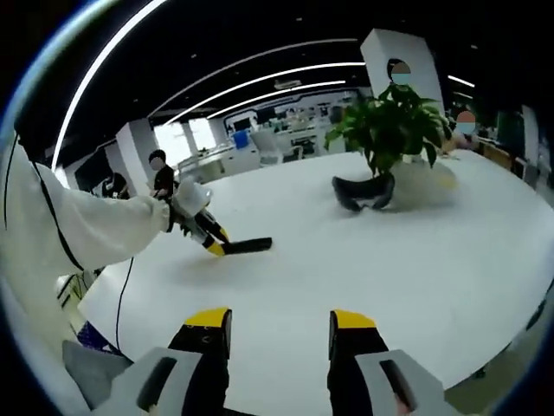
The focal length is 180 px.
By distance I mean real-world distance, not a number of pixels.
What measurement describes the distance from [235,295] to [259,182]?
0.67 meters

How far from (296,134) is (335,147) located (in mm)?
684

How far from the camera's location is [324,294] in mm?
284

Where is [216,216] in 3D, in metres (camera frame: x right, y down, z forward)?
(-0.241, -0.028, 0.681)

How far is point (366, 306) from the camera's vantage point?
0.784ft

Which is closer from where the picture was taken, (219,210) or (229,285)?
(229,285)

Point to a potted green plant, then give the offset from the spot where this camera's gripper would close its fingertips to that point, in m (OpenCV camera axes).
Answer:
(385, 130), offset (0.251, -0.284, 0.224)

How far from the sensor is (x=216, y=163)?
107.30 inches

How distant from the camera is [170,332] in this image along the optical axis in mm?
269

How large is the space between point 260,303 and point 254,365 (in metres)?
0.12

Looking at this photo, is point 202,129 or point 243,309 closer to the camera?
point 243,309

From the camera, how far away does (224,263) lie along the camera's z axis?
422 mm

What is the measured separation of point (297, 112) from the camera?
4644mm

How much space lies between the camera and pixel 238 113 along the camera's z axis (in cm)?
510.6

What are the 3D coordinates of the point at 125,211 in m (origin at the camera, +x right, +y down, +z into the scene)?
(-0.297, -0.022, 0.260)

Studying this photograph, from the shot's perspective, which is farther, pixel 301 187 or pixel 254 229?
pixel 301 187

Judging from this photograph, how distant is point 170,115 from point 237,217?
532.4 cm

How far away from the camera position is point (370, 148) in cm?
42.6
